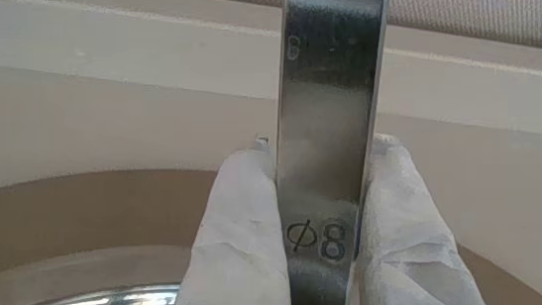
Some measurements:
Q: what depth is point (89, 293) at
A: 17.0 cm
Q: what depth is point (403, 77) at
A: 24.7 cm
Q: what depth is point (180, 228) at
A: 18.9 cm
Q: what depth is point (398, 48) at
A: 24.3 cm
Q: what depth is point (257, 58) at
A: 23.3 cm
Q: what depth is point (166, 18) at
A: 22.2 cm
